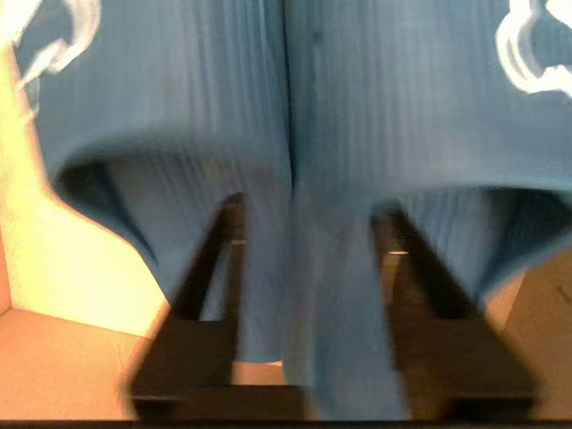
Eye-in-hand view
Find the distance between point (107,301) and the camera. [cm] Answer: Roughly 31 centimeters.
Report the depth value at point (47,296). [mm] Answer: Roughly 313 millimeters.
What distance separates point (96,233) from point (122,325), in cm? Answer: Roughly 8 centimeters.
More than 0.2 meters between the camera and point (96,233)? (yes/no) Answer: Yes.
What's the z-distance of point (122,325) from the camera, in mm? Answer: Roughly 320 millimeters.
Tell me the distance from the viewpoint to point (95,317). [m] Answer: Roughly 0.32 meters.
